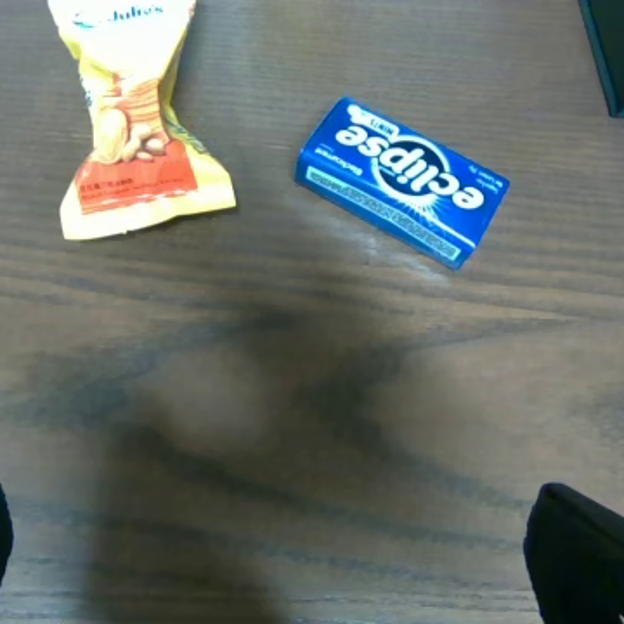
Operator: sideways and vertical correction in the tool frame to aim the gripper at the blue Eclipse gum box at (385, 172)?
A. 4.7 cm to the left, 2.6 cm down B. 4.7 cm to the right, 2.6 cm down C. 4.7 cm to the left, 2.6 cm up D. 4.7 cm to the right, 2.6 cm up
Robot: D
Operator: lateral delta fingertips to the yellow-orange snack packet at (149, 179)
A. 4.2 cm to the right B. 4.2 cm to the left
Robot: B
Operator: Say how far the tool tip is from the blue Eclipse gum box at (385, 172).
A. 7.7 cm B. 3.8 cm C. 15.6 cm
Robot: C
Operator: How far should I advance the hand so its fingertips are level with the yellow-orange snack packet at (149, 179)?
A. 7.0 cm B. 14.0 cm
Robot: B
